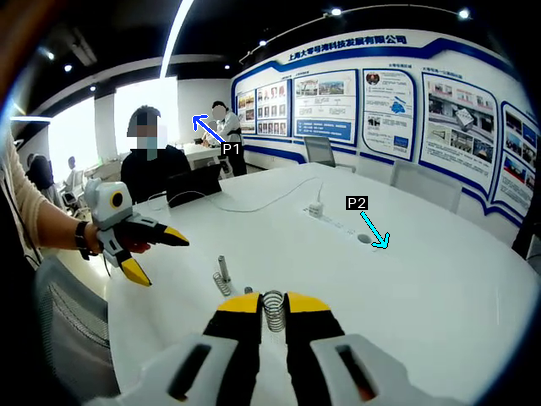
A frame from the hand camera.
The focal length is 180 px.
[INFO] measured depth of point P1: 150 inches
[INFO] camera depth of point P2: 15 inches
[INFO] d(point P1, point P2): 189 inches
